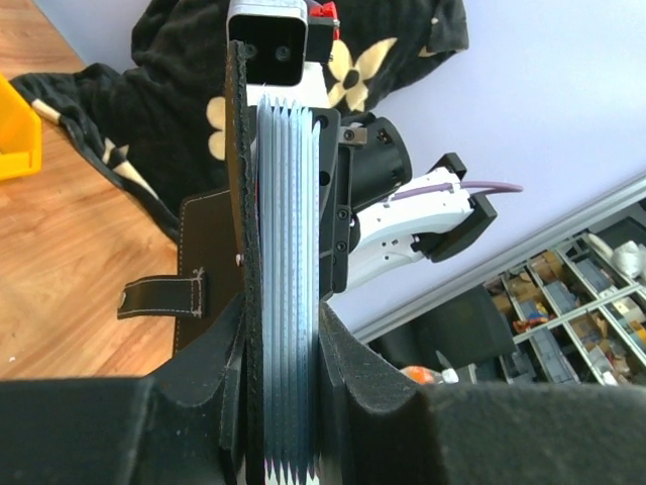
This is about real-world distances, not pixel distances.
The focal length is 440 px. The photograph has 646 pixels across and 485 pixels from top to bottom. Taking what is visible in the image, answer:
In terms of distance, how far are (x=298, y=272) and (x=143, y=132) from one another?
0.649m

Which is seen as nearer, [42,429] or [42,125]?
[42,429]

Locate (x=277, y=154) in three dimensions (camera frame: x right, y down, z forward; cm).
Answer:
(-1.1, -2.1, 10.1)

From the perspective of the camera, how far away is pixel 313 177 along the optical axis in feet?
0.346

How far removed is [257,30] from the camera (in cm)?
22.1

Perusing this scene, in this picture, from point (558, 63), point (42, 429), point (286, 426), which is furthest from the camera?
point (558, 63)

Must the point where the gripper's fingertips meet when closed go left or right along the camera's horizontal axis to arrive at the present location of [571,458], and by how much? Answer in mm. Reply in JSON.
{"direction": "right", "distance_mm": 30}

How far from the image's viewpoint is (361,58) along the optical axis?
0.663m

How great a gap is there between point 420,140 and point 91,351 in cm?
64.6

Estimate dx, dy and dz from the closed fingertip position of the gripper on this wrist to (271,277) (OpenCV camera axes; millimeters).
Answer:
(0, -12, -50)

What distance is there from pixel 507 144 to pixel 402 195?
45.4 cm

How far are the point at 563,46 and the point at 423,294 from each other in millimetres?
508

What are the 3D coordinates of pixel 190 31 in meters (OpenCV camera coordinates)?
(-0.197, -0.312, 0.632)

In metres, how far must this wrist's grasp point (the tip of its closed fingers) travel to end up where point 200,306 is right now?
0.053

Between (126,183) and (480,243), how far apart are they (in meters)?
0.666

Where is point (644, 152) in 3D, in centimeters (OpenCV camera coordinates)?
(54.4, -15.3, 77.7)

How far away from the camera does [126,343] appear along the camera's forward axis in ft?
1.742

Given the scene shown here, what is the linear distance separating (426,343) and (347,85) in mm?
2277

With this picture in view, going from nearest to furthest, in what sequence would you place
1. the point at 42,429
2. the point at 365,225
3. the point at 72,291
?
the point at 42,429 < the point at 365,225 < the point at 72,291

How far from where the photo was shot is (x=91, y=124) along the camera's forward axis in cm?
65.8

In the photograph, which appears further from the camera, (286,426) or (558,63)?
(558,63)

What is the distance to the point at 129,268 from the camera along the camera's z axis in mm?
604

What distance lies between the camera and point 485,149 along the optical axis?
2.676 feet

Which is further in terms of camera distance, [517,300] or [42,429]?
[517,300]

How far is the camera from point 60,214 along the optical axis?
55.0 cm

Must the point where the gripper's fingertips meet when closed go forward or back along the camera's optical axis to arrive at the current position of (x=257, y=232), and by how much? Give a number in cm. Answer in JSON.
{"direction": "back", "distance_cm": 4.9}

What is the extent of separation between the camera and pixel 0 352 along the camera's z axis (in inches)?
15.78
